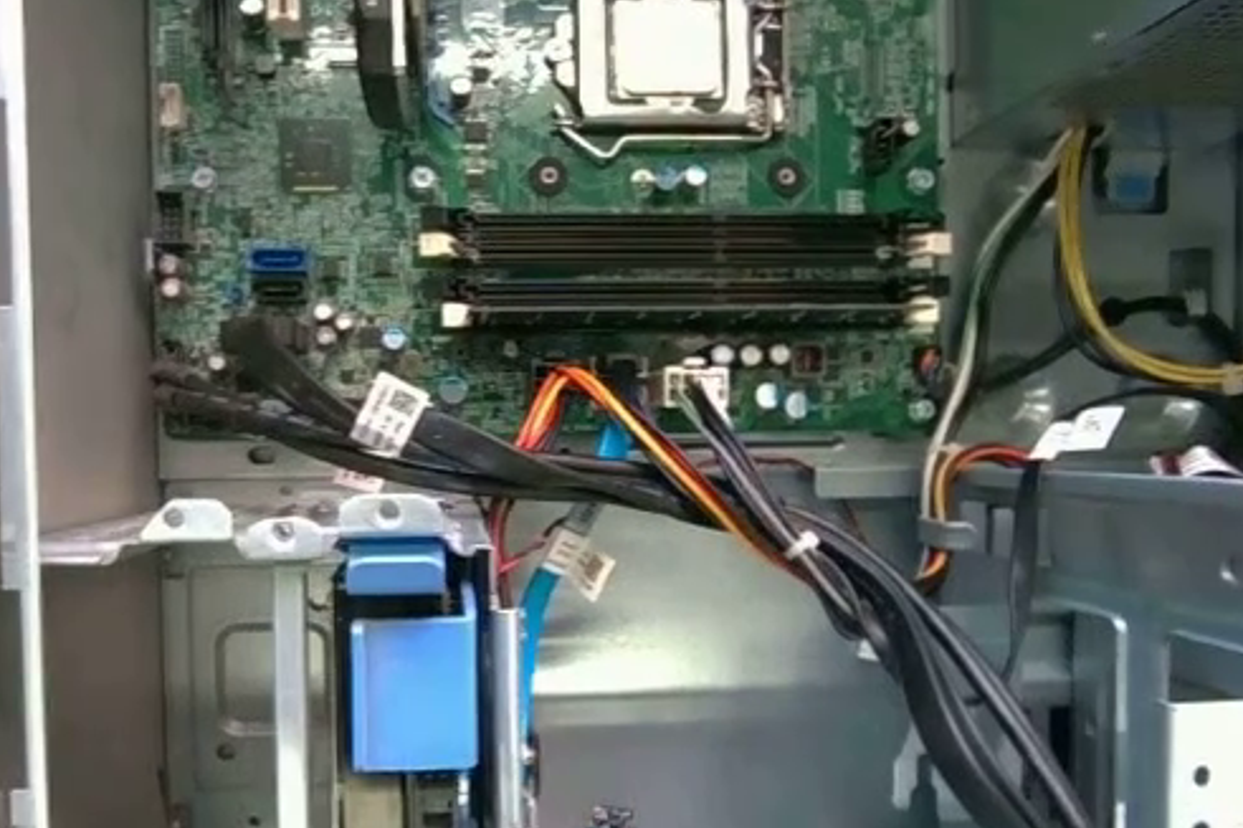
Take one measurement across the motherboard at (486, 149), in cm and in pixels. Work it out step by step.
Physical size ≈ 24.5 cm
Edges: (155, 149), (937, 149)
Apparent size = 937 − 155 = 782 px
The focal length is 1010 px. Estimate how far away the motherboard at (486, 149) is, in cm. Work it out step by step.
Depth = focal length × physical size ÷ apparent size = 1010 × 24.5 ÷ 782 = 31.6 cm
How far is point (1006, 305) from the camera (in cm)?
32.7
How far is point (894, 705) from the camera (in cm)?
34.1
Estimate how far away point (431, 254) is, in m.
0.29
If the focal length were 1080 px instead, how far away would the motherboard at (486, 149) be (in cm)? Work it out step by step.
Depth = focal length × physical size ÷ apparent size = 1080 × 24.5 ÷ 782 = 33.8 cm
